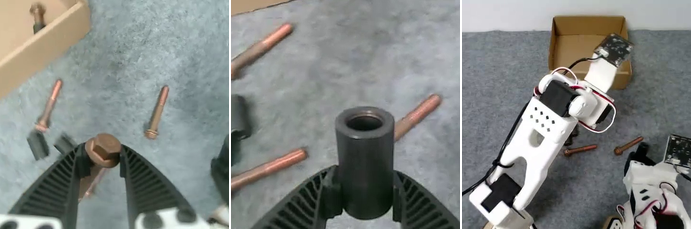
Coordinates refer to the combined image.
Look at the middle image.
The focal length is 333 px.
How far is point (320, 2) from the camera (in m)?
0.304
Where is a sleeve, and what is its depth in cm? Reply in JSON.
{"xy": [365, 149], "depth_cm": 10.7}
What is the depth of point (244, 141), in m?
0.263
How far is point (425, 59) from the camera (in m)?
0.262
